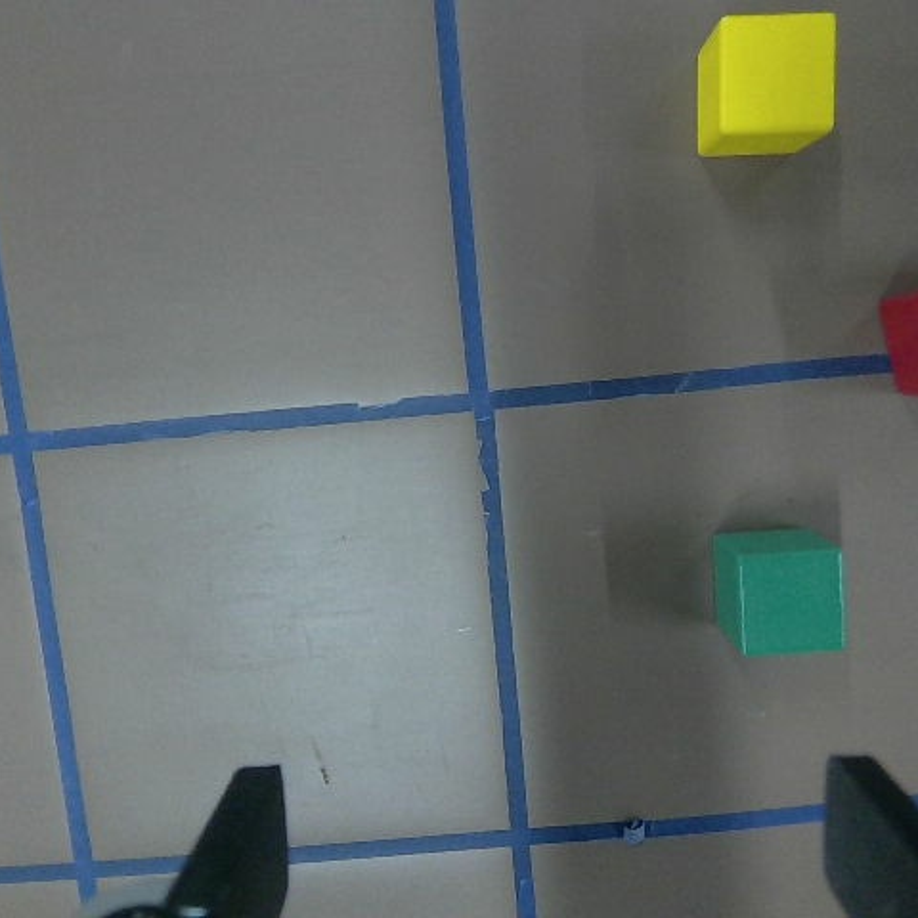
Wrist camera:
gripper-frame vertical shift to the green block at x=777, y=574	Down: 2.3 centimeters
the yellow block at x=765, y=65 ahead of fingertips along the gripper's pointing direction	24.7 centimeters
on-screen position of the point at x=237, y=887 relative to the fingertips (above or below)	Below
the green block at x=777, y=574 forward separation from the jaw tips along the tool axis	25.1 centimeters
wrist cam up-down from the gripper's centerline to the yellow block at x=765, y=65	Up: 20.2 centimeters
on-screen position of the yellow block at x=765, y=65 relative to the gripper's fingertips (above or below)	Above
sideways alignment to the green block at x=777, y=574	Right: 12.4 centimeters
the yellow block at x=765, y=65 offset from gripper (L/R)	Right: 10.9 centimeters
